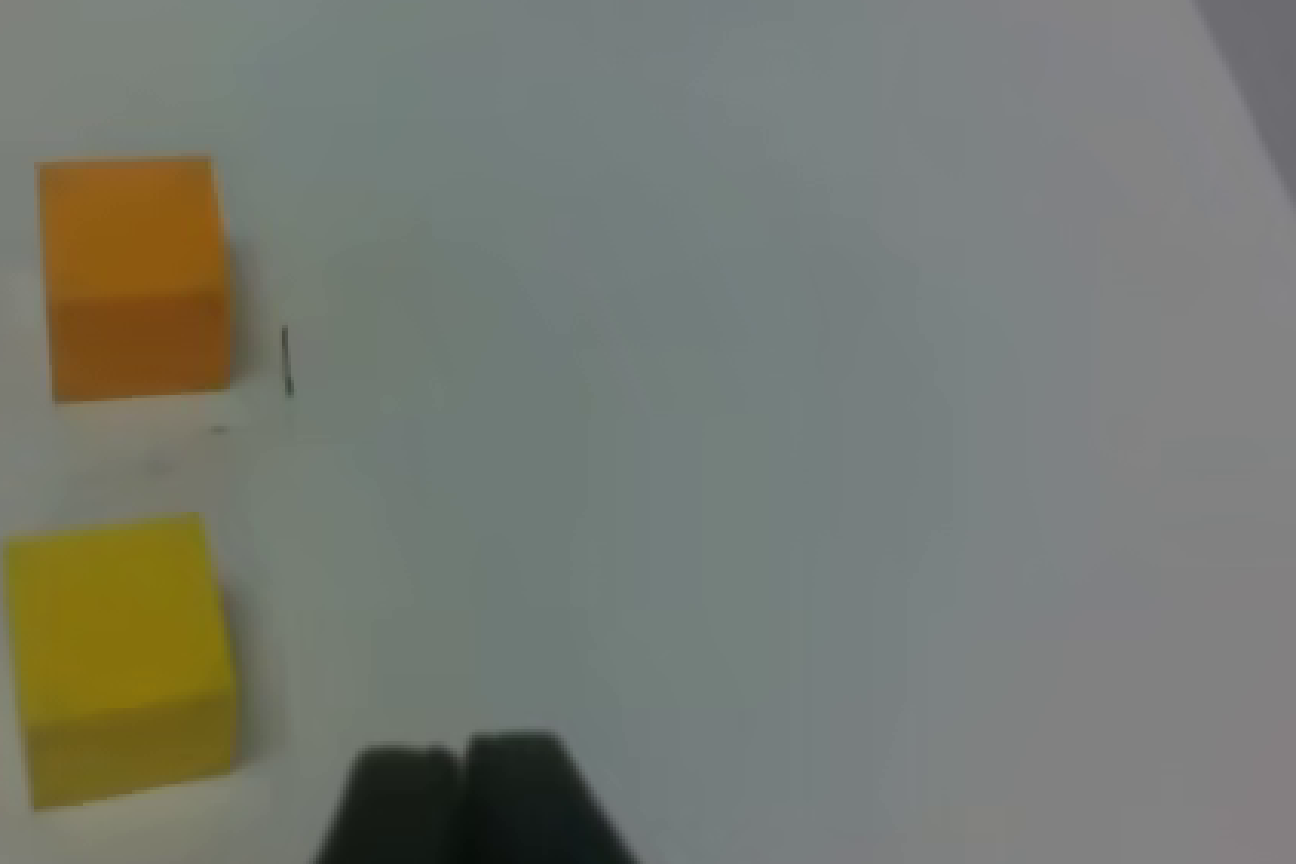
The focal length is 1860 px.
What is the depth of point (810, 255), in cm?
50.4
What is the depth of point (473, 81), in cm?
53.2
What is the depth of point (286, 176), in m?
0.50
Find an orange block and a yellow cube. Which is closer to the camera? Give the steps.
Orange block: at (136, 249), depth ≈ 42.0 cm
Yellow cube: at (114, 608), depth ≈ 36.6 cm
Comparison: 36.6 < 42.0
Closer: yellow cube
